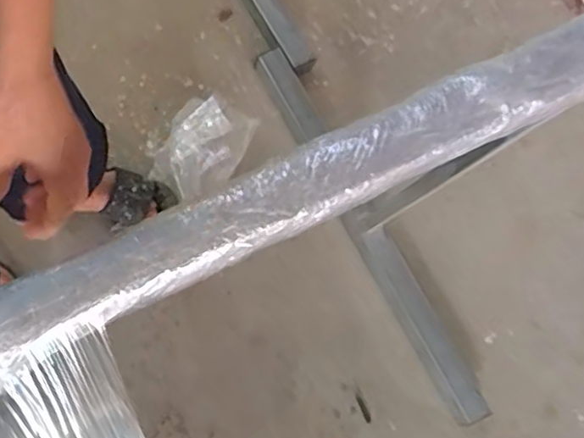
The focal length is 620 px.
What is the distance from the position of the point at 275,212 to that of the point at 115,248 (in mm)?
102

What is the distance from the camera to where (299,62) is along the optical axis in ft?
4.25

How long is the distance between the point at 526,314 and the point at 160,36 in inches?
35.44

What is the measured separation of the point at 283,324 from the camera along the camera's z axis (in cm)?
116.3

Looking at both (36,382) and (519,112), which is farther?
(519,112)

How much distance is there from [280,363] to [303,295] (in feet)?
0.44

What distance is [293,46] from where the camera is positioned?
4.233ft

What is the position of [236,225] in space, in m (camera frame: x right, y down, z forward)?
(-0.037, 0.005, 0.383)

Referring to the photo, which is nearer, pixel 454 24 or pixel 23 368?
pixel 23 368

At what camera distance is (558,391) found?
3.928 ft

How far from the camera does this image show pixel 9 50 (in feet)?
1.19

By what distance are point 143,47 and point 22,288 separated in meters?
1.03

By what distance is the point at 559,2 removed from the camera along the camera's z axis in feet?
4.65

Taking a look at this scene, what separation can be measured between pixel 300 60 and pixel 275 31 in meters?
0.08

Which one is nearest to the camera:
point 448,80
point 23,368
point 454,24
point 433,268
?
point 23,368

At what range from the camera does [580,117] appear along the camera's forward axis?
4.316 ft

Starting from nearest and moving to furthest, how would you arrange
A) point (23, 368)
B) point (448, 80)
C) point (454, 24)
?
point (23, 368) → point (448, 80) → point (454, 24)

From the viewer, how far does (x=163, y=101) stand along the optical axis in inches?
48.87

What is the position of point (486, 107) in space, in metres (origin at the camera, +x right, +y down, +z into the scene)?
(0.121, -0.072, 0.442)

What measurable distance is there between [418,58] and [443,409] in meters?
0.69

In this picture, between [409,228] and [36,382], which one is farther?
[409,228]

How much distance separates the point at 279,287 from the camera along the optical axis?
1172 mm

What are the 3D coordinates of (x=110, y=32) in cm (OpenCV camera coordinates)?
(-38.5, -38.9, 127.5)
